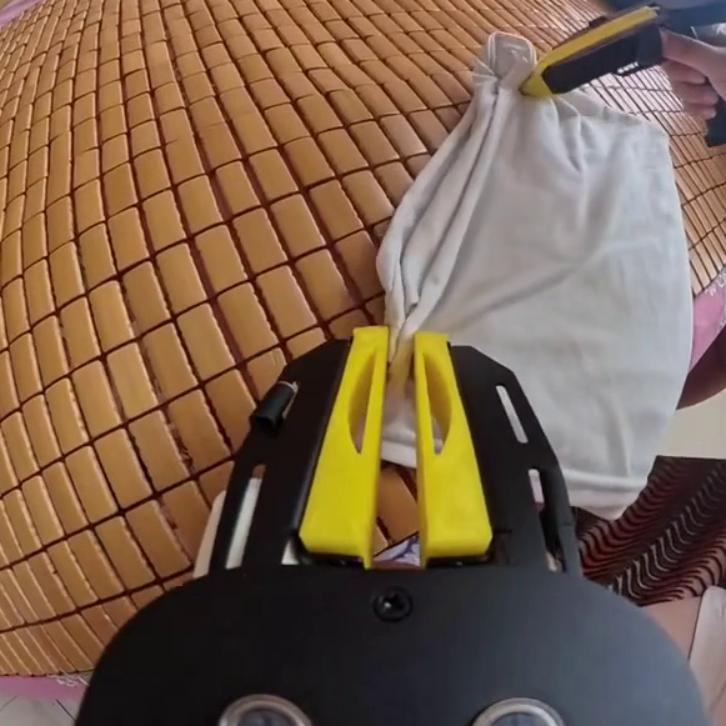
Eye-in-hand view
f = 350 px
In this picture, how far from the camera is the point at (x=452, y=273)? Use millimetres.
In this image, the depth of the point at (x=452, y=273) is roughly 207 millimeters.
In this picture, how far from the camera is the point at (x=419, y=169)? Use millimetres.
In this image, the depth of the point at (x=419, y=169) is roughly 224 millimeters.
In this picture, how far from the camera is the point at (x=461, y=45)? Use millimetres.
In this image, the depth of the point at (x=461, y=45) is roughly 259 millimeters.
In this picture, how far from the camera is the point at (x=144, y=113)? Use millimetres.
In this image, the depth of the point at (x=144, y=113) is roughly 209 millimeters.
In this picture, how far from the camera is the point at (x=692, y=205)? Use millimetres.
In this image, the depth of the point at (x=692, y=205) is roughly 257 millimeters.
In this picture, how far from the camera is the point at (x=487, y=490)? Use millimetres.
In this image, the depth of the point at (x=487, y=490) is roughly 70 millimeters.
Give me the depth of the point at (x=159, y=576). Use millimetres.
The estimated depth of the point at (x=159, y=576) from the camera is 163 millimeters.
